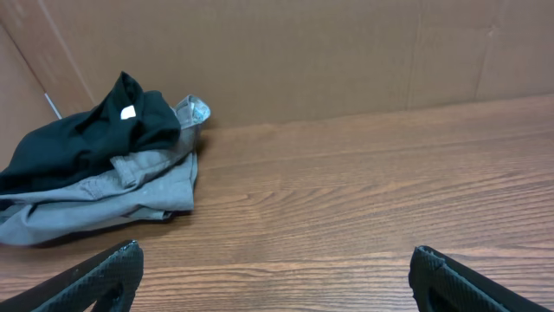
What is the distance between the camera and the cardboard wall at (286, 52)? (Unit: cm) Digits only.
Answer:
54.4
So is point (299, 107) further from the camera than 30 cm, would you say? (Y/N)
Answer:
Y.
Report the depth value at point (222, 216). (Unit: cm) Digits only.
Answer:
37.8
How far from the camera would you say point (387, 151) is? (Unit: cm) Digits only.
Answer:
46.7
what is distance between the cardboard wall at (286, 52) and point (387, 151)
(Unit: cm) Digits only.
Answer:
26.6
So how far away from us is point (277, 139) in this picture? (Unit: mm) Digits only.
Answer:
557
